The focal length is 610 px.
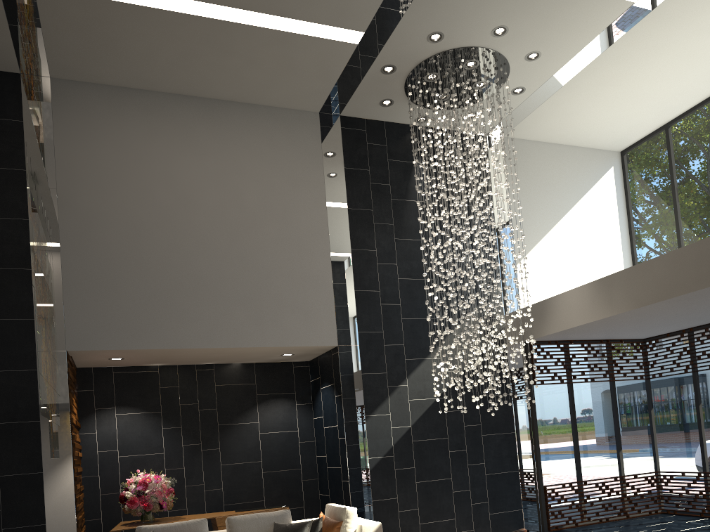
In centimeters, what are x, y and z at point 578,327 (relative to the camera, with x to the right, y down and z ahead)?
(296, 80, 805)

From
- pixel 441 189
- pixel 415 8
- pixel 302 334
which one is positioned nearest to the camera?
pixel 415 8

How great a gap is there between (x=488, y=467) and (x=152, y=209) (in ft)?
18.1

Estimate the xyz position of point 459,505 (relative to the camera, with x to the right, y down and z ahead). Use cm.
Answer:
(144, 323, 784)

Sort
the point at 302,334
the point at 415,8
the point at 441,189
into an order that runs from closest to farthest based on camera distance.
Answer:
the point at 415,8 → the point at 302,334 → the point at 441,189

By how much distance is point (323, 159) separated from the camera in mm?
8603

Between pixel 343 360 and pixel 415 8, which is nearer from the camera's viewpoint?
pixel 415 8

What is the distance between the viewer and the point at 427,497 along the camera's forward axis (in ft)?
25.3

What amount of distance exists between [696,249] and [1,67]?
7.72m

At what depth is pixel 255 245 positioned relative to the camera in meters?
7.89

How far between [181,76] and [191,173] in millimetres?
1053

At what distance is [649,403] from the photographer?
9.49 m

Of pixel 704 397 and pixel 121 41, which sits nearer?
pixel 121 41

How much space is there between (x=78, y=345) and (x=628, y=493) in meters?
8.01

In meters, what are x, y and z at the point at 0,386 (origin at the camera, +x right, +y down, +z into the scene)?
(-3.78, 1.26, 6.35)

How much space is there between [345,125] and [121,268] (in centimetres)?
359

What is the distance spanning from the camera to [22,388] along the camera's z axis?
642 cm

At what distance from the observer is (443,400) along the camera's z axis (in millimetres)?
8209

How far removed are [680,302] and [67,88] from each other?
7.40 meters

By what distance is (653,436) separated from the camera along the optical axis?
9.33 m

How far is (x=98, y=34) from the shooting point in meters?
7.01

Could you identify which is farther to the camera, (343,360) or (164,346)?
(343,360)

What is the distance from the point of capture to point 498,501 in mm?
8073
